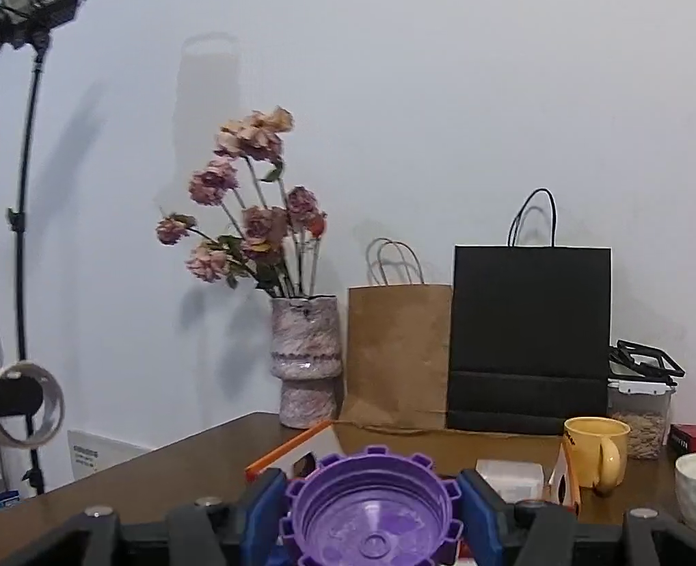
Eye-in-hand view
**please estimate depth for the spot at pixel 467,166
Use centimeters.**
Estimated at 89.2 centimeters.

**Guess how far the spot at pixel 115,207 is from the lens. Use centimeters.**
About 128.0 centimeters from the camera.

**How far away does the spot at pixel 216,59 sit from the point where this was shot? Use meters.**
1.143 meters or so.

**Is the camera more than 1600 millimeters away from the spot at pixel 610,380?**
Nope

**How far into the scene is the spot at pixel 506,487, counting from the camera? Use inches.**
The spot at pixel 506,487 sits about 20.7 inches away.

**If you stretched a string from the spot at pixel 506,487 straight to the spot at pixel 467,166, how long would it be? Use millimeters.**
My estimate is 576 millimeters.

